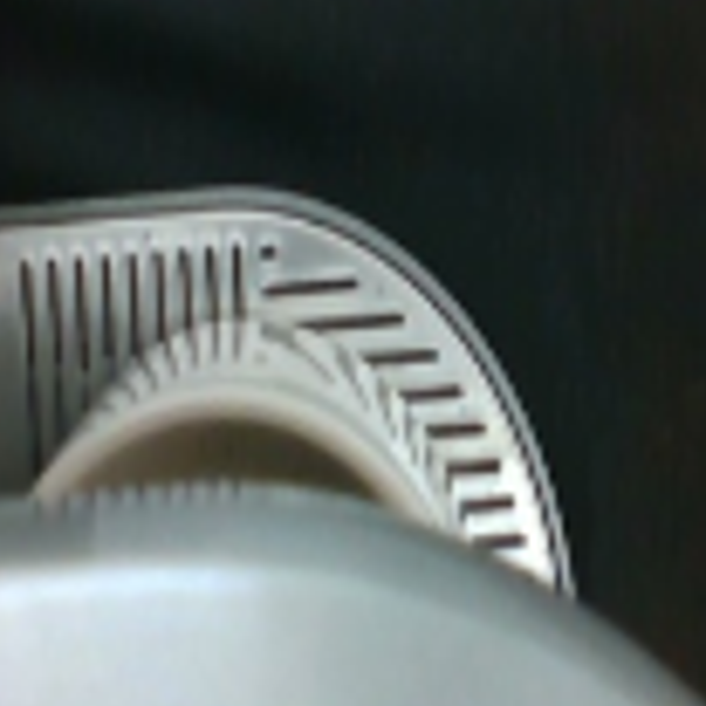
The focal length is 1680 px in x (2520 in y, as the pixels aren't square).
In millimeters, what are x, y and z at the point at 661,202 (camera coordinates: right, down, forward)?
(71, -23, 391)

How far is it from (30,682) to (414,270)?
273 millimetres

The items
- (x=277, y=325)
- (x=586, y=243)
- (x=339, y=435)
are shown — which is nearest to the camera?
(x=339, y=435)

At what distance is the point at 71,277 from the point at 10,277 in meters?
0.013

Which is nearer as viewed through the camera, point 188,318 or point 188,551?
point 188,551

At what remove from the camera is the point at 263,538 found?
9.9 centimetres

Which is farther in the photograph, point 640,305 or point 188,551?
point 640,305

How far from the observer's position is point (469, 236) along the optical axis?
390 millimetres

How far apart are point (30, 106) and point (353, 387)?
0.089 m

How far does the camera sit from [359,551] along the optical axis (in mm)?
100

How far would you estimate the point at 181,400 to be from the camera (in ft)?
0.933

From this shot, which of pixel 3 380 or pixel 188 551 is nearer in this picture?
pixel 188 551

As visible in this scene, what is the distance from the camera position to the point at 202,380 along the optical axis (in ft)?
0.983

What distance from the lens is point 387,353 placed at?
365mm

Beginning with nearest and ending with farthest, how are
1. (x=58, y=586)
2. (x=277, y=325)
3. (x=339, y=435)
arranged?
(x=58, y=586)
(x=339, y=435)
(x=277, y=325)

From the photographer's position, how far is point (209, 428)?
0.286m

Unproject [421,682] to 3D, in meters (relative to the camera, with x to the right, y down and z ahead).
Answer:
(0.004, 0.013, 0.098)

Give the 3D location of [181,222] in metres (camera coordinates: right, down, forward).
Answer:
(-0.037, -0.019, 0.369)

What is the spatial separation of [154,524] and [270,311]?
10.49 inches

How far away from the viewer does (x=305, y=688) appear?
0.098 m

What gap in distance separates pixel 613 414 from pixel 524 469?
0.034 meters

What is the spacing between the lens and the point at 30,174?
0.383 metres
